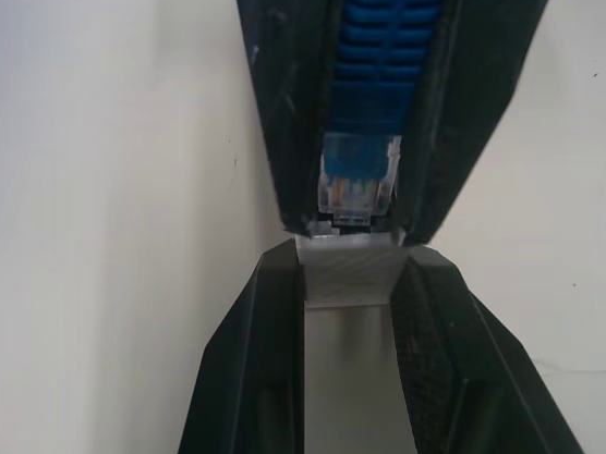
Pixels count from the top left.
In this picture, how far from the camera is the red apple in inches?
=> No red apple in this image
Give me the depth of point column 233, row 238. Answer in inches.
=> About 4.3 in
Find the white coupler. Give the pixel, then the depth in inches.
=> column 344, row 274, 3.3 in
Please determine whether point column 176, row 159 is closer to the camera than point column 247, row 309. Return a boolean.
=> False
